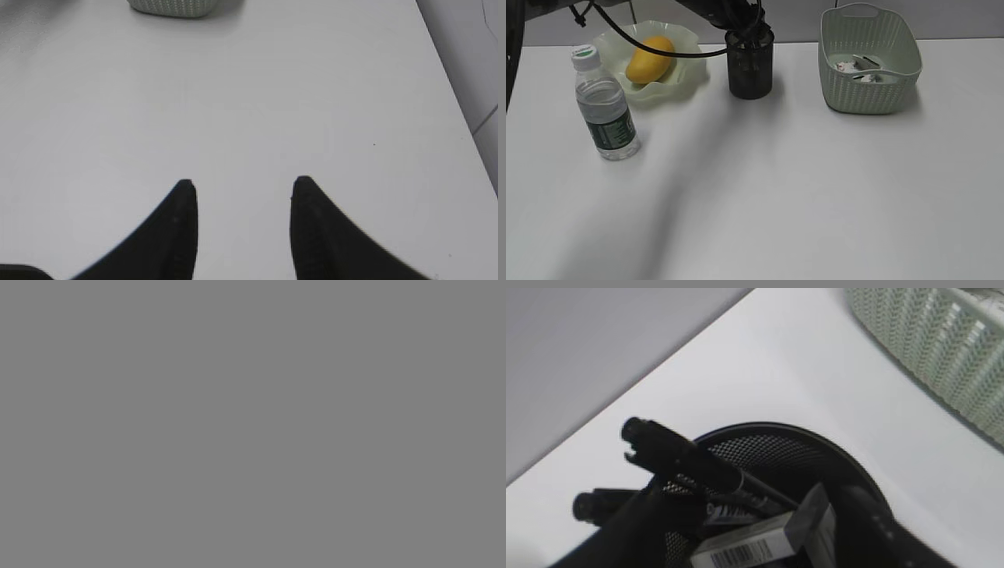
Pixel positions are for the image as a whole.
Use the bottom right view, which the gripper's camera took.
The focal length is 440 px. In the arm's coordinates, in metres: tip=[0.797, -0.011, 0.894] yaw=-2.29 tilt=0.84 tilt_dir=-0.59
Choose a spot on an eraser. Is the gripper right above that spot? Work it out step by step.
Eraser: pixel (761, 542)
Going straight down, the gripper lands at: (756, 543)
Error right in the image ≈ 0.002 m
Error up in the image ≈ 0.001 m
Image right, in the arm's axes = (cos(yaw), sin(yaw)) = (cos(-2.29), sin(-2.29)) = (-0.659, -0.752)
Image up, in the arm's axes = (-sin(yaw), cos(yaw)) = (0.752, -0.659)
Move = error right × image right + error up × image up = 0.002 × (-0.659, -0.752) + 0.001 × (0.752, -0.659) = (-0.001, -0.002) m
Target = tip + move = (0.797, -0.011) + (-0.001, -0.002) = (0.796, -0.013) m
Distance to move = √((-0.001)² + (-0.002)²) = 0.002 m
Lined up (within 0.02 m)? 0.002 < 0.02, so yes
